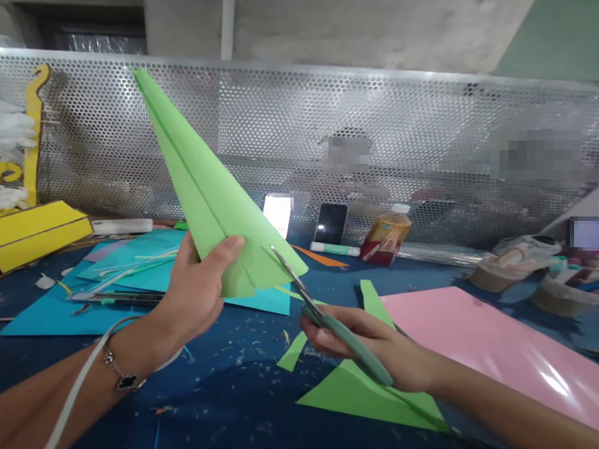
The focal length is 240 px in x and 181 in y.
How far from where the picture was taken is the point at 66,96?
416 mm

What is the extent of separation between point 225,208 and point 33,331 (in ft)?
1.127

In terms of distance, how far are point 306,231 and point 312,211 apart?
75mm

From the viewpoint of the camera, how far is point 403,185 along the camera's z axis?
66.9cm

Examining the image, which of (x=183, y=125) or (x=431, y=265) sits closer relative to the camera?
(x=183, y=125)

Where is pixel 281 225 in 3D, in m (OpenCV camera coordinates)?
(-0.052, 0.003, 0.642)

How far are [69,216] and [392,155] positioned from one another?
2.461ft

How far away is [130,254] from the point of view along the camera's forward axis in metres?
0.429

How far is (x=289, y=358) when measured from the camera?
0.991 ft

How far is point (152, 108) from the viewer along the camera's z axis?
0.655ft

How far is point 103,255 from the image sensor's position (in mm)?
408

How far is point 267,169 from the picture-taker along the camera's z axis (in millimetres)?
586

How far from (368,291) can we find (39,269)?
2.004 feet

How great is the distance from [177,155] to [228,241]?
12.0cm

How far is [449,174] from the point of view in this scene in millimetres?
683

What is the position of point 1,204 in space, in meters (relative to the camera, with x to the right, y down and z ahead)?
(-0.644, -0.059, 0.382)

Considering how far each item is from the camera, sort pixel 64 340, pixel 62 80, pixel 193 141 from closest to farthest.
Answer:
pixel 193 141 → pixel 64 340 → pixel 62 80

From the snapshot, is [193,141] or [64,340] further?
[64,340]

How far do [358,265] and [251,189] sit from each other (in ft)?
1.162

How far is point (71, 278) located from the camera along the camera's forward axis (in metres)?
0.337

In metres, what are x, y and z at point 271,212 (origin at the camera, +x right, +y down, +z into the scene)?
(-0.078, -0.043, 0.635)

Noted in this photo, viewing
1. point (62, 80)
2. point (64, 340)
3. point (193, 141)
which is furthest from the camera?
point (62, 80)
